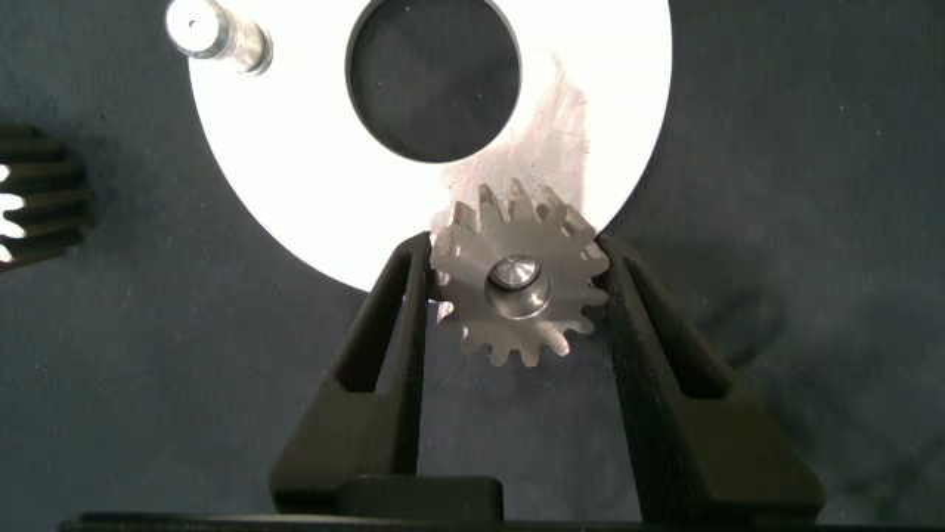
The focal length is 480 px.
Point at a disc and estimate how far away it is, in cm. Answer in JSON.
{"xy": [343, 198], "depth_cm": 14.3}
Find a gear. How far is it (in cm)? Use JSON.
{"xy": [539, 244], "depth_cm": 10.4}
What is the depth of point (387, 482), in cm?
6.2
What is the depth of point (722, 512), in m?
0.062
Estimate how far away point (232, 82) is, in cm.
13.3
